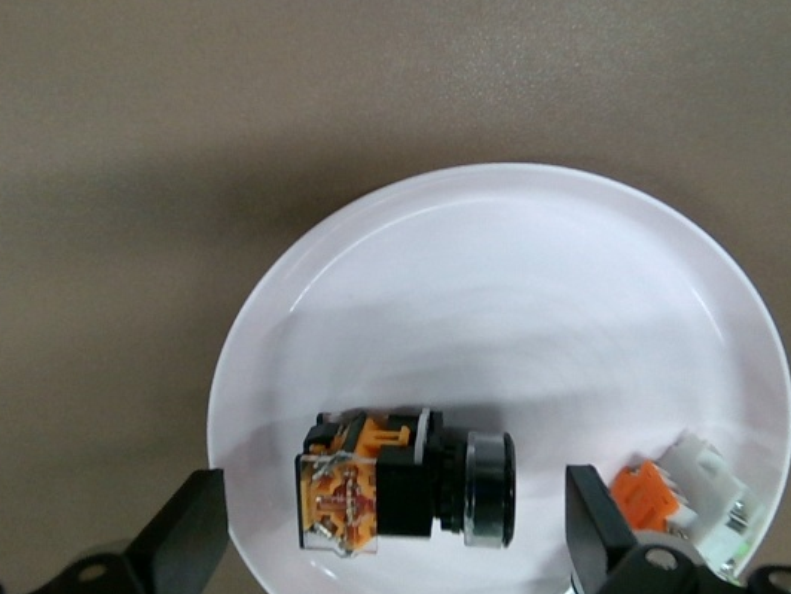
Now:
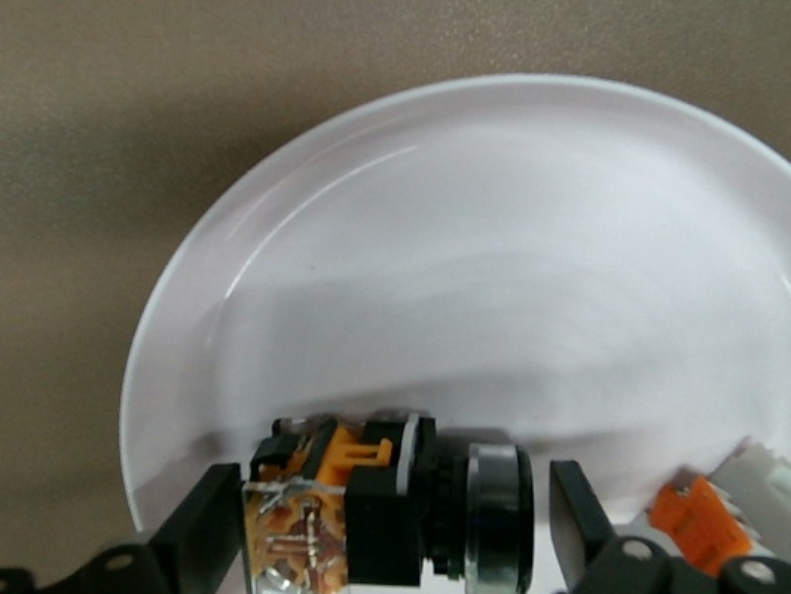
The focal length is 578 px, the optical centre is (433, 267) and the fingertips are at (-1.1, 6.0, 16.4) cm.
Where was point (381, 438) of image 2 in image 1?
[401, 426]
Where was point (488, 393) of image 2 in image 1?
[482, 392]
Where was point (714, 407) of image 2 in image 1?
[657, 405]
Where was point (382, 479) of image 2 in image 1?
[403, 454]
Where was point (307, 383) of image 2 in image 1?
[344, 383]
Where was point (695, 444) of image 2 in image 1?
[643, 435]
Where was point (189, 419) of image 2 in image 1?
[255, 410]
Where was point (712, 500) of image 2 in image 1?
[655, 478]
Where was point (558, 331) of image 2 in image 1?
[536, 345]
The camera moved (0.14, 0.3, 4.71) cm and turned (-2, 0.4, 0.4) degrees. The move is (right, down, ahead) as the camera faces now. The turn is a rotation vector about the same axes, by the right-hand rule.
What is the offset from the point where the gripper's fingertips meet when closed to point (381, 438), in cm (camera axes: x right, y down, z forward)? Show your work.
Match in image 1: (401, 426)
Lens distortion: small
Corrected for the turn = (401, 426) rotated by (2, -0.4, -0.4) degrees = (398, 405)
Shift in y = 405 − 438 = -33 px
Pixels from centre = 405 − 267 = 138 px
Depth = (focal length × move down − pixels from centre × move ahead) / shift = (578 × 0.3 − 138 × 4.71) / (-33) = (173.4 − 649.98) / (-33) = -476.58 / (-33) = 14.4 cm
Right of the camera = (x − centre x) × depth / focal length = (381 − 433) × 14.4 / 578 = -1.3 cm
Down from the camera = (y − centre y) × depth / focal length = (438 − 267) × 14.4 / 578 = 4.3 cm
From the fingertips = (right, down, depth) − fingertips = (-1.3, 4.3, 14.4) − (-1.1, 6.0, 16.4) = (-0.2, -1.7, -2.0) cm
Would closing now pinch that exact spot? no
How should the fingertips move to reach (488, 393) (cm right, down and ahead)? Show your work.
Match in image 1: (482, 392)
Lens distortion: small
Corrected for the turn = (482, 392) rotated by (2, -0.4, -0.4) degrees = (478, 371)
Shift in y = 371 − 393 = -22 px
Pixels from centre = 371 − 267 = 104 px
Depth = (focal length × move down − pixels from centre × move ahead) / shift = (578 × 0.3 − 104 × 4.71) / (-22) = (173.4 − 489.84) / (-22) = -316.44 / (-22) = 14.4 cm
Right of the camera = (x − centre x) × depth / focal length = (488 − 433) × 14.4 / 578 = 1.4 cm
Down from the camera = (y − centre y) × depth / focal length = (393 − 267) × 14.4 / 578 = 3.1 cm
From the fingertips = (right, down, depth) − fingertips = (1.4, 3.1, 14.4) − (-1.1, 6.0, 16.4) = (2.5, -2.9, -2.0) cm
Would closing now pinch that exact spot? no
